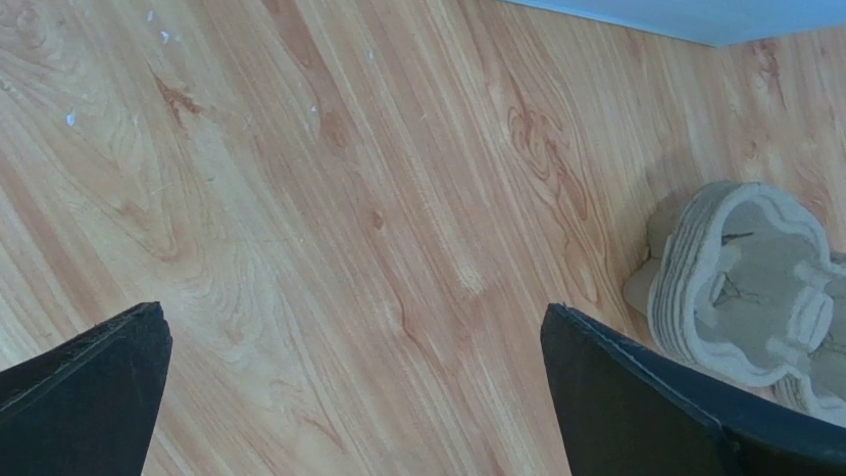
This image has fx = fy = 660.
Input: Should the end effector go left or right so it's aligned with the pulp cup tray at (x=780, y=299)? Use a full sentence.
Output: From the hand's current position, the pulp cup tray at (x=780, y=299) is to the right.
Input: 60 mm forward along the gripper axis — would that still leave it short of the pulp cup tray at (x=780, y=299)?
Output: Yes
